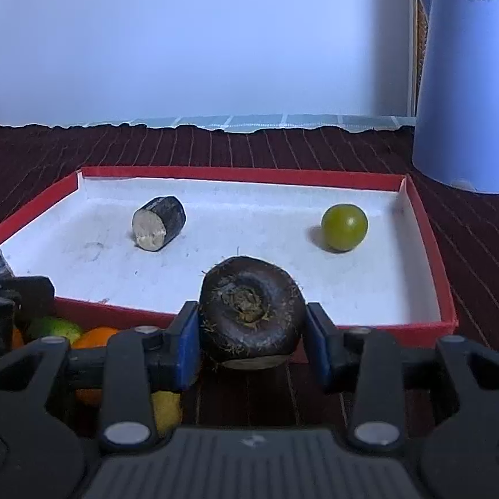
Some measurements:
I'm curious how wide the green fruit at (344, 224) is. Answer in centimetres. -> 3.3 cm
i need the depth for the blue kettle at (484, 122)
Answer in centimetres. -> 37.4 cm
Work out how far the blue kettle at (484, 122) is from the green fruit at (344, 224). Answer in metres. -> 0.208 m
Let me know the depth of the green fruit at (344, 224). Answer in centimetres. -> 29.5 cm
